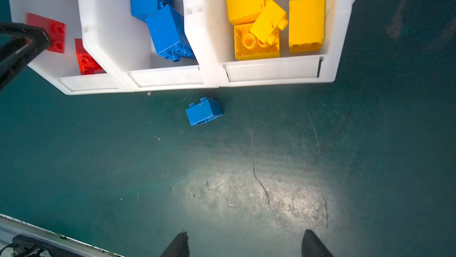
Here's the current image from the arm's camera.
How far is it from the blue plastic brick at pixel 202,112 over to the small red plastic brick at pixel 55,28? 0.187 m
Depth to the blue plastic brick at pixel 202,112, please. 0.225 m
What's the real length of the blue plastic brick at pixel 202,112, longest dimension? 0.041 m
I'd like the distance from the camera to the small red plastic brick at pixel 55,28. 0.215 m
